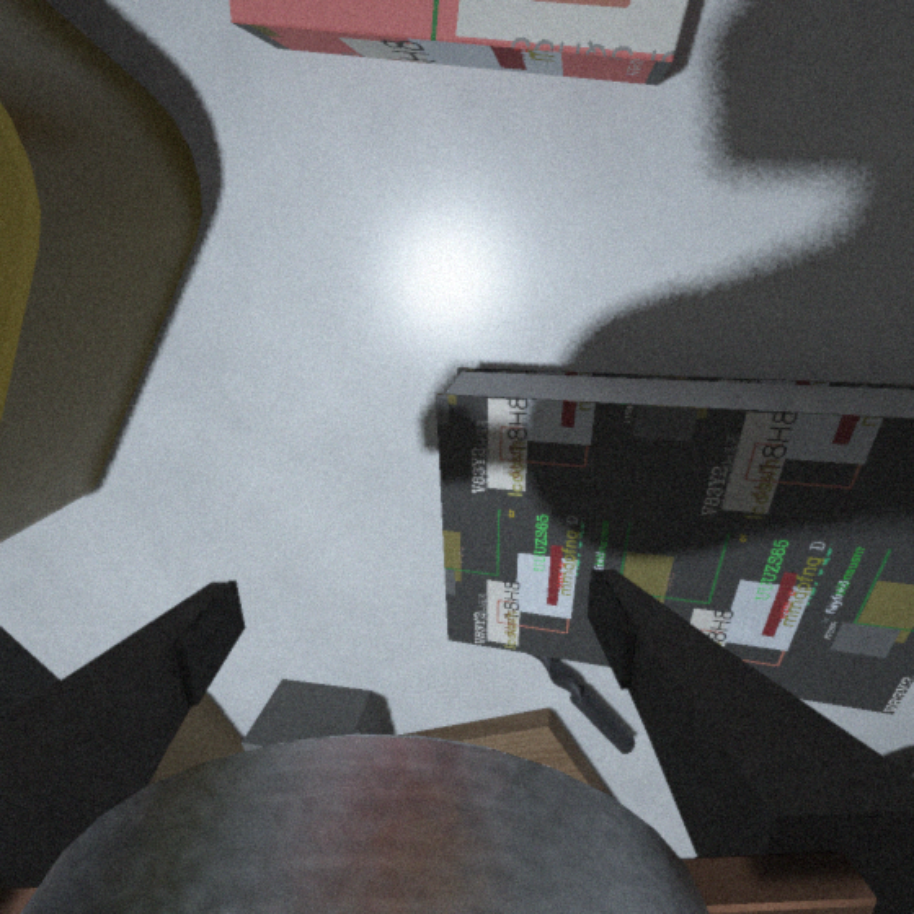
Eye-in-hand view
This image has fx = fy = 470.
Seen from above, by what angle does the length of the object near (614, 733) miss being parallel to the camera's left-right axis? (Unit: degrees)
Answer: 48 deg
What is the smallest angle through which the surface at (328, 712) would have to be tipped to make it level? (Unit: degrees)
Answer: 90 deg
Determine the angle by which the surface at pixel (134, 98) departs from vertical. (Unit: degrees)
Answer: 0 deg
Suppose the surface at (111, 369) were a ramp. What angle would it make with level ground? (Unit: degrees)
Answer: 90 deg
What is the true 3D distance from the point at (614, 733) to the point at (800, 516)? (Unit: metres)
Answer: 0.17 meters
